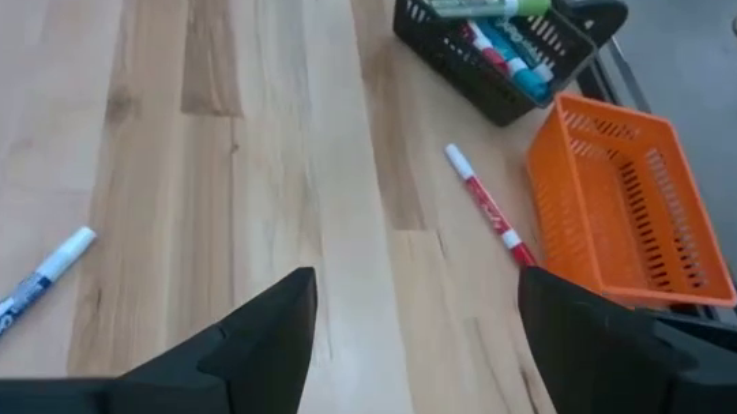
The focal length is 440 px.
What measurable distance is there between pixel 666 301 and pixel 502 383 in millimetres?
116

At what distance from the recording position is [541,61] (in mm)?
392

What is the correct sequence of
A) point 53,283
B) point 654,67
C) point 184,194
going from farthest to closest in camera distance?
point 654,67 > point 184,194 > point 53,283

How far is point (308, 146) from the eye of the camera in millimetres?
310

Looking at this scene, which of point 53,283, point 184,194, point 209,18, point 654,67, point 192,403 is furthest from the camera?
point 654,67

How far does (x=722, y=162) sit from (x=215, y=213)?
2.37 metres

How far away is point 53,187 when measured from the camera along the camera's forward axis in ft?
0.82

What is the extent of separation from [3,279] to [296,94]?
20.5 cm

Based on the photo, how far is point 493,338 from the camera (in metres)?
0.28

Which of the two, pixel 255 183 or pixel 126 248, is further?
pixel 255 183

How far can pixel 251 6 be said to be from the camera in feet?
1.16

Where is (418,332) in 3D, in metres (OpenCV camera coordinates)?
(0.031, 0.078, 0.272)

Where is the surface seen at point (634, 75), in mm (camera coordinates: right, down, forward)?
(1247, -617, 2041)

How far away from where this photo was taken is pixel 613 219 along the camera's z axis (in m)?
0.36

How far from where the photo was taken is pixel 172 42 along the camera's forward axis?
31.5 centimetres

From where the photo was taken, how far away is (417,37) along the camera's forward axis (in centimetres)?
36.6

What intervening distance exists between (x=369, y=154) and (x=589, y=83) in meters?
0.24

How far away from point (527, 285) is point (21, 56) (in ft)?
1.08

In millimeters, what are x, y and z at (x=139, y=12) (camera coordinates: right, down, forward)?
(-165, -140, 318)

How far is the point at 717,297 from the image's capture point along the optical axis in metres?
0.29

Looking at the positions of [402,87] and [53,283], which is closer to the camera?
[53,283]

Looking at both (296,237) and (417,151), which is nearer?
(296,237)

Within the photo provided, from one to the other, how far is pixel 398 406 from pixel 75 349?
170 millimetres
